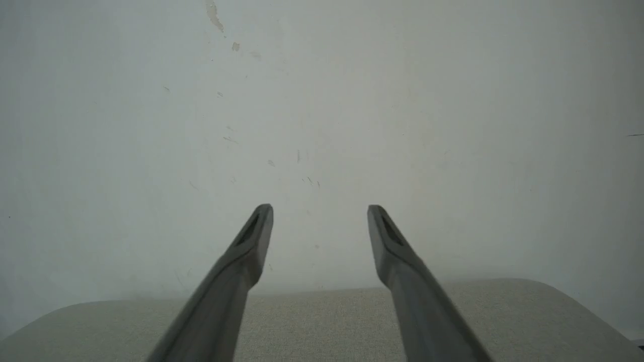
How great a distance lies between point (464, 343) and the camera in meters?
0.052

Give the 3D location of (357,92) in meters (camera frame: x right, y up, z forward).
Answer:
(0.074, 0.174, 0.492)

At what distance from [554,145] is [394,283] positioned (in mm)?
603

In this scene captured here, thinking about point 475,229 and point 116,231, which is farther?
point 116,231

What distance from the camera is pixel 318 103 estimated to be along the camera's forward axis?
507mm

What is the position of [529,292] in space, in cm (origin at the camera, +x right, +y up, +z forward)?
(34.9, -18.8, 40.0)

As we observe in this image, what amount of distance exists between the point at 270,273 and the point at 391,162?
395 millimetres

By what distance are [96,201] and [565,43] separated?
3.598 feet

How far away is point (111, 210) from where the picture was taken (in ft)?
2.069

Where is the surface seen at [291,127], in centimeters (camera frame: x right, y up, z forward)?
(-6.2, 11.0, 52.5)

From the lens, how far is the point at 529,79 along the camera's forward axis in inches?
17.72

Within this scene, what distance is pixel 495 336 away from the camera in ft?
1.040

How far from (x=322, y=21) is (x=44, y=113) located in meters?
0.717

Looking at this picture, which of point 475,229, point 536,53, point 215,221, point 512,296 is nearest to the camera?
point 512,296

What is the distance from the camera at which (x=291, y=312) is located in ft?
1.372

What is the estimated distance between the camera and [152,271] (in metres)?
0.663

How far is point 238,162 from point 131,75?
0.306 meters

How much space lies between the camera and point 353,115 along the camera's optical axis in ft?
1.654

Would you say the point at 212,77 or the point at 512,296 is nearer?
the point at 512,296

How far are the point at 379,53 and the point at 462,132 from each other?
0.741 feet

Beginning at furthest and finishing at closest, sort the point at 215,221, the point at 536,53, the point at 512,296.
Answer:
1. the point at 215,221
2. the point at 536,53
3. the point at 512,296

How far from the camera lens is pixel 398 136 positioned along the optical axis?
1.654 ft

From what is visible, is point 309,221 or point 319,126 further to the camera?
point 309,221
